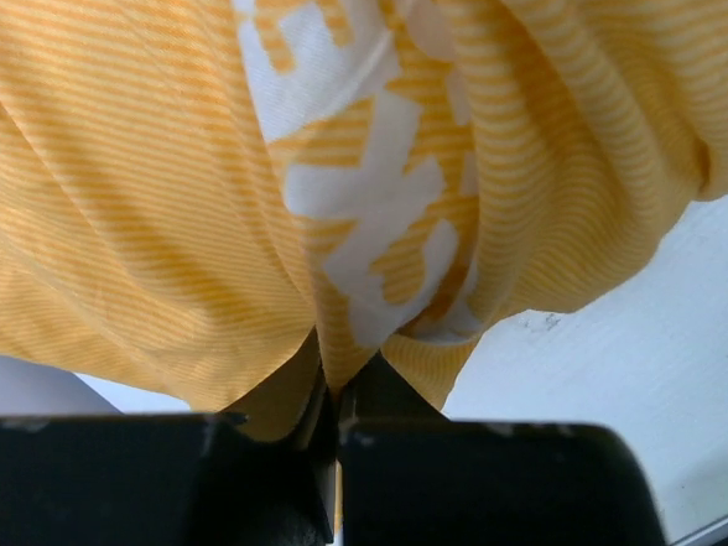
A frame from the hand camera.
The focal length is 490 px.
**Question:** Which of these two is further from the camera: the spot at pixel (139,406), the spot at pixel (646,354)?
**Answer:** spot at pixel (139,406)

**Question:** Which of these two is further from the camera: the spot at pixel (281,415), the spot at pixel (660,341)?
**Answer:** spot at pixel (660,341)

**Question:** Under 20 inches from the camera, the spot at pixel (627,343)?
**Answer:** Yes

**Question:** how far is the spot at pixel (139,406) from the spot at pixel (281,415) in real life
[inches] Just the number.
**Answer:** 13.7

